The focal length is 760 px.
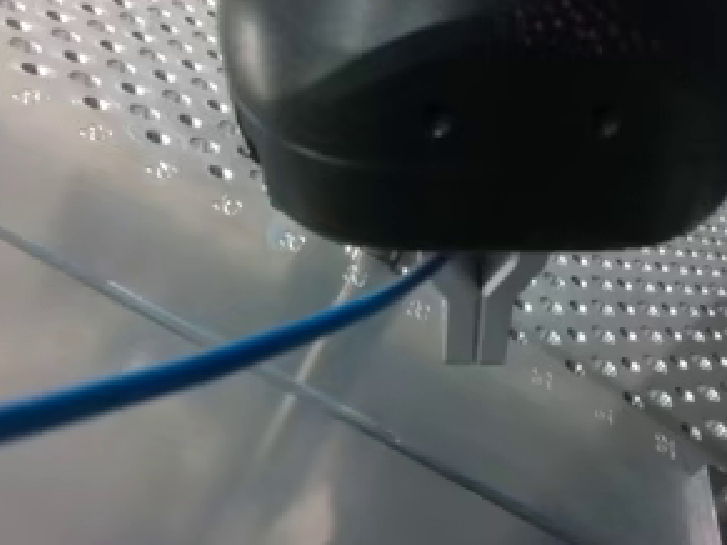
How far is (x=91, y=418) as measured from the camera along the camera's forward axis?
0.437 feet

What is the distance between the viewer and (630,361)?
0.794 feet

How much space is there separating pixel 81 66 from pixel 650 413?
0.664 ft

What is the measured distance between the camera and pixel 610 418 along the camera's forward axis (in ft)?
0.686

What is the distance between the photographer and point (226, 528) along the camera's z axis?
0.128 m

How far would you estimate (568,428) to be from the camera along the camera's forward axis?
195 millimetres

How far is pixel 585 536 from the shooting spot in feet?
0.539

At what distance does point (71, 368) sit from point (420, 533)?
7.3 centimetres

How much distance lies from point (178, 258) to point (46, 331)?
0.137ft

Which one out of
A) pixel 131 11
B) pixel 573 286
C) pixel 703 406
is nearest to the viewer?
pixel 703 406

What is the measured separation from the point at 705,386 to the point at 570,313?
5.3 cm

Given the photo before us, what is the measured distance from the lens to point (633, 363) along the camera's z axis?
0.793 feet

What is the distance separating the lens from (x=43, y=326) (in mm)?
150

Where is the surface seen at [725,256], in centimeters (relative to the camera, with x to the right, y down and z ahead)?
(18.6, -0.9, 38.0)

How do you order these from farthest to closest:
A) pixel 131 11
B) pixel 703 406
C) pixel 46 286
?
pixel 131 11 > pixel 703 406 > pixel 46 286

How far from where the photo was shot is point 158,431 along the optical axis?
0.140 metres

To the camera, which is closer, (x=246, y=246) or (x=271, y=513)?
(x=271, y=513)

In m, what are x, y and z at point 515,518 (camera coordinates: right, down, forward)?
(0.033, 0.053, 0.160)

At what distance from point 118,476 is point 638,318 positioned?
0.202 m

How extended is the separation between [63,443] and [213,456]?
2.5 centimetres

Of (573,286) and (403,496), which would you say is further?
(573,286)

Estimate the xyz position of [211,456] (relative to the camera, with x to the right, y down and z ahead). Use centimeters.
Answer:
(-2.8, 3.4, 14.0)

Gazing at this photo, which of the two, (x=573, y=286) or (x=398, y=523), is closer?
(x=398, y=523)
